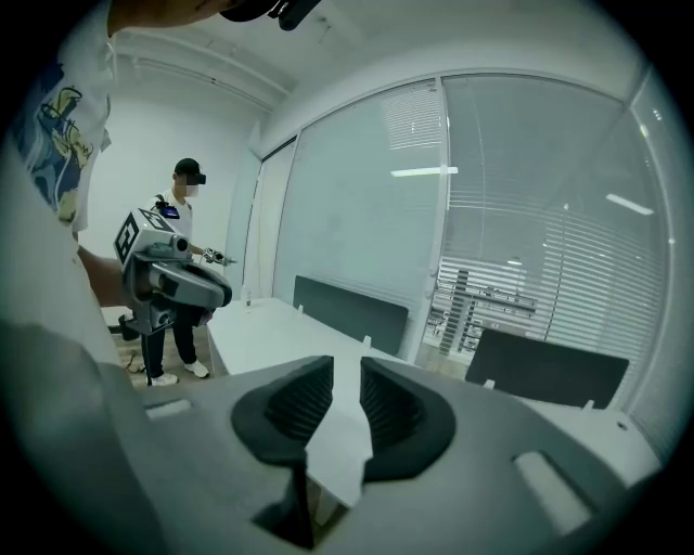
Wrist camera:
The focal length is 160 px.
Q: Estimate how far from the lens pixel [309, 332] is. Tell me briefly.
A: I'd estimate 82.5cm.
Q: Estimate how far from the lens pixel [381, 137] is. Tell me briefly.
A: I'd estimate 80.4cm.
Q: Estimate how far from the lens pixel [354, 171] is. Tell me briefly.
A: I'd estimate 91.4cm.
Q: Estimate how far from the lens pixel [233, 236] is. Tell me briefly.
A: I'd estimate 178.9cm.
